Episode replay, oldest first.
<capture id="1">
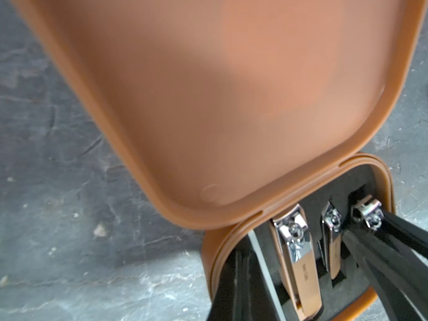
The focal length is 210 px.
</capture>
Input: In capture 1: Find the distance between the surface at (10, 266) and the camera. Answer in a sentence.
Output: From where the picture was taken, the surface at (10, 266) is about 88 millimetres away.
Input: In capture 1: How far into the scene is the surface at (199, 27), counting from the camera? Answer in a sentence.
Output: From where the picture was taken, the surface at (199, 27) is about 69 millimetres away.
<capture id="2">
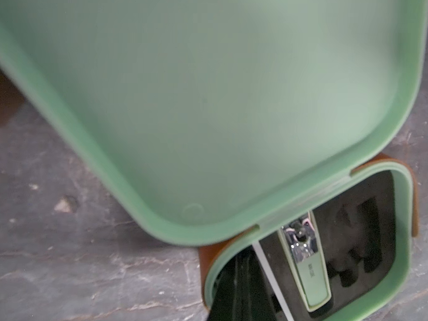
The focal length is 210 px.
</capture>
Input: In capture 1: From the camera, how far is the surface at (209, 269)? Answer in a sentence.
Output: Measured from the camera, the surface at (209, 269) is 98 millimetres away.
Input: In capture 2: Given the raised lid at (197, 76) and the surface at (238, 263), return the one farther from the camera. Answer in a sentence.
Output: Measured from the camera, the farther of the raised lid at (197, 76) and the surface at (238, 263) is the surface at (238, 263).
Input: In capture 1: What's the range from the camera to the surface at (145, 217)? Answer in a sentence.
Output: From the lens, the surface at (145, 217) is about 95 millimetres away.
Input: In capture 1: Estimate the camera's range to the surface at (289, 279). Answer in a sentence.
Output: In camera coordinates, the surface at (289, 279) has a depth of 114 millimetres.
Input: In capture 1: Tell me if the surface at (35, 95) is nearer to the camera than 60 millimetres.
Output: No
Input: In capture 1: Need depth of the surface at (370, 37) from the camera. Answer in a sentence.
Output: The z-distance from the camera to the surface at (370, 37) is 84 millimetres.
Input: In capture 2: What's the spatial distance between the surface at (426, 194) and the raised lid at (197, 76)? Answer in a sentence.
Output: A string stretched from the surface at (426, 194) to the raised lid at (197, 76) would measure 161 millimetres.
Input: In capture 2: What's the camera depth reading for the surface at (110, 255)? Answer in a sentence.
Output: Measured from the camera, the surface at (110, 255) is 97 millimetres away.
